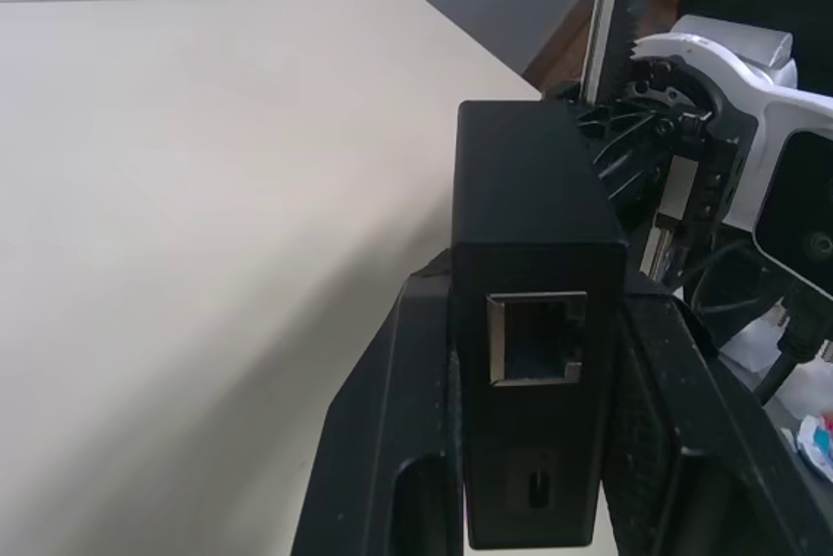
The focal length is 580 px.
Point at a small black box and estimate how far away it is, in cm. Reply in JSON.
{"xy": [531, 310], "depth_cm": 6.9}
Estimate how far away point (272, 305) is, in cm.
21.9
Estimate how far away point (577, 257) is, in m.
0.07
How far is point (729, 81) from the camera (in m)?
0.16
